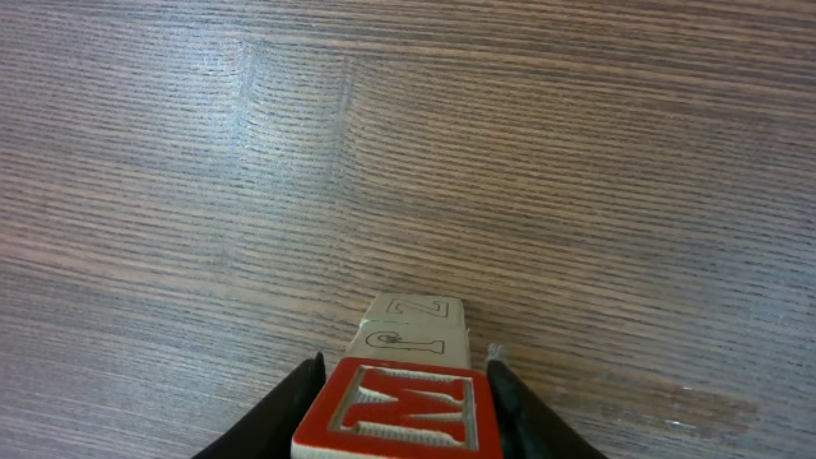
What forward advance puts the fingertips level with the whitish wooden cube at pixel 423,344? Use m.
0.008 m
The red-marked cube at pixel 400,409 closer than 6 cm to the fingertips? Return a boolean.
true
